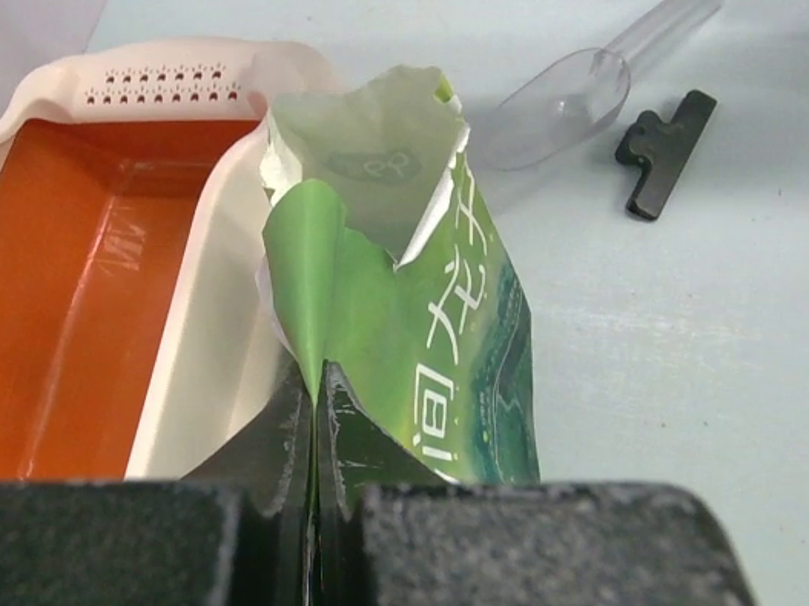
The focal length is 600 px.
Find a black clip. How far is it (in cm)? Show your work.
Position in the image: (657, 146)
Opposite edges: (627, 132), (684, 161)
Size in pixels = √((684 - 627)² + (161 - 132)²) = 64 px
Actual size ≈ 4.4 cm
Depth = focal length × actual size / size in pixels = 600 × 4.4 / 64 = 41.2 cm
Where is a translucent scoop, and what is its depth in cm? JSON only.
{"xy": [579, 95], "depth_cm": 45.6}
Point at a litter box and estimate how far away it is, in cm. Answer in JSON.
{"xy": [63, 326], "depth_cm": 52.6}
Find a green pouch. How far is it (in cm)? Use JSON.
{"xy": [387, 276], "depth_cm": 18.3}
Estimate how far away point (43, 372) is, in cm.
51.3
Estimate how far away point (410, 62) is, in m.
0.514
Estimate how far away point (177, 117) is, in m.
0.448
